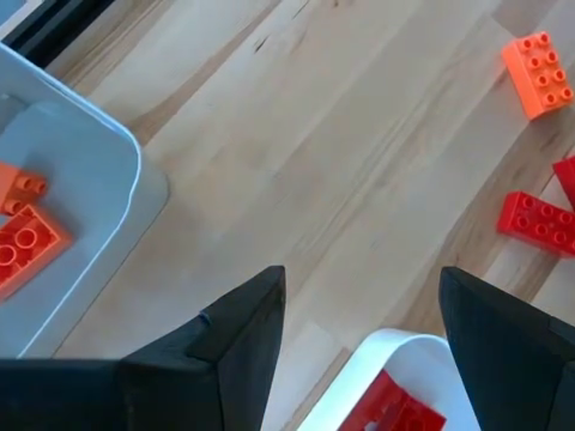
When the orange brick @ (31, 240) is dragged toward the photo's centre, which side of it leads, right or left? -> Right.
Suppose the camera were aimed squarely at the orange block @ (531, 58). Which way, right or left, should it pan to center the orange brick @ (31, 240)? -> Left.
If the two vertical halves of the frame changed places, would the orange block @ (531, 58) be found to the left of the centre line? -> Yes.
